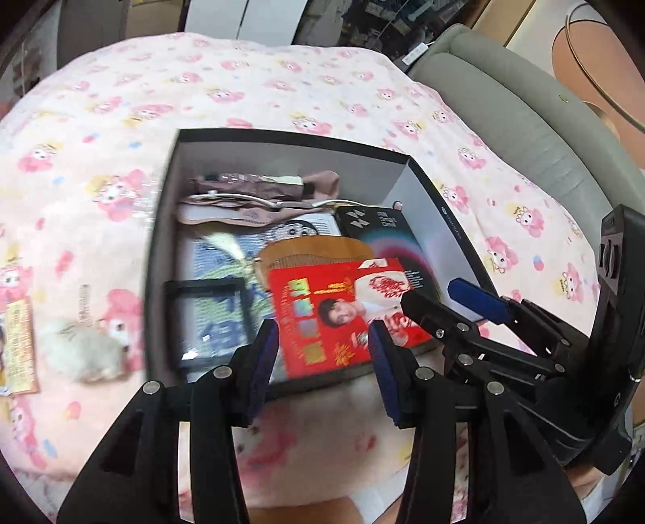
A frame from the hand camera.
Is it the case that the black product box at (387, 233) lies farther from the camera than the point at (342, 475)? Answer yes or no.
Yes

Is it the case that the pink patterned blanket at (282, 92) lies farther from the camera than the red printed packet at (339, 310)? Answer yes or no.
Yes

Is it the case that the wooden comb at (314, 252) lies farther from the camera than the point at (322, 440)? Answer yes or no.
Yes

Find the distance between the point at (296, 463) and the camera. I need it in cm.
Around 15.4 cm

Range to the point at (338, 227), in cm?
Around 28.0 cm

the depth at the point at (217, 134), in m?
Around 0.213 m

